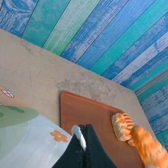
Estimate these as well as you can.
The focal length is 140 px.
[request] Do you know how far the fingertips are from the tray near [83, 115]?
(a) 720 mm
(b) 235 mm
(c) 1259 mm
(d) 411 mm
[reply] (d) 411 mm
